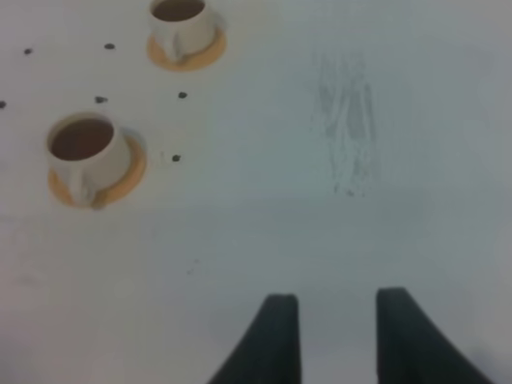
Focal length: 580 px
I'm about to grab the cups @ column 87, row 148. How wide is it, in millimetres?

47 mm.

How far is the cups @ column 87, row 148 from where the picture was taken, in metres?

0.386 m.

